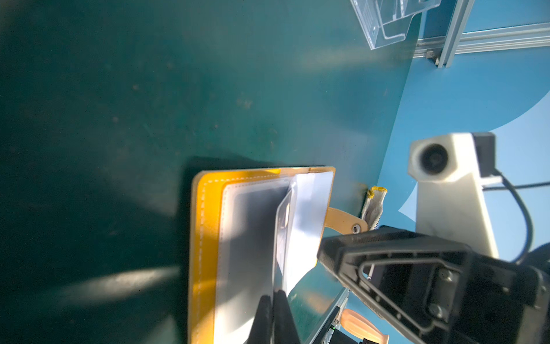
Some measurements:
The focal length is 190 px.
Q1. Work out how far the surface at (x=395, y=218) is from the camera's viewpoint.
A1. About 62.7 centimetres from the camera.

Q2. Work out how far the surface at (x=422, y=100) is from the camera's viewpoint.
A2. About 63.8 centimetres from the camera.

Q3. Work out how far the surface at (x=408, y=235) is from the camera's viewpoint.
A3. About 13.9 centimetres from the camera.

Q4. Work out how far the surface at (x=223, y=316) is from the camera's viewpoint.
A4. About 9.3 centimetres from the camera.

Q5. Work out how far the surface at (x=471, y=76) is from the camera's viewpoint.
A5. About 59.6 centimetres from the camera.

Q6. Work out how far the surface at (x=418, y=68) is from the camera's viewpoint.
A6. About 65.2 centimetres from the camera.

